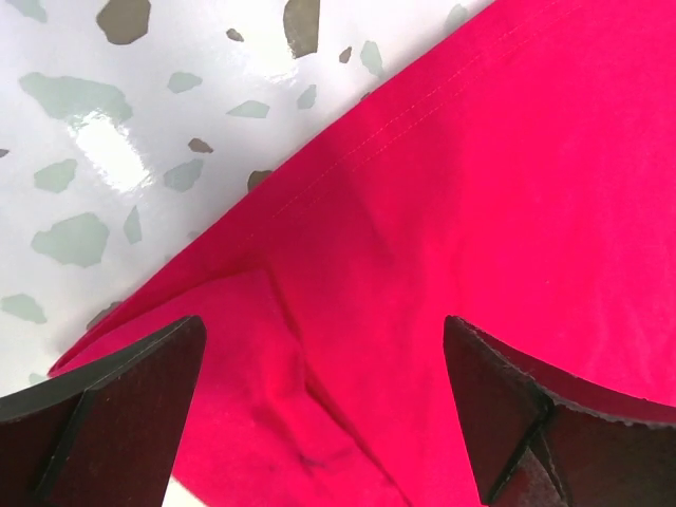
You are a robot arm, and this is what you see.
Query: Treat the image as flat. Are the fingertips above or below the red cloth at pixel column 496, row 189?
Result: Below.
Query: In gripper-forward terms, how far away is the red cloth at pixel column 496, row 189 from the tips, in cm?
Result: Approximately 6.6 cm.
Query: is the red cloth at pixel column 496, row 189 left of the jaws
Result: Nope
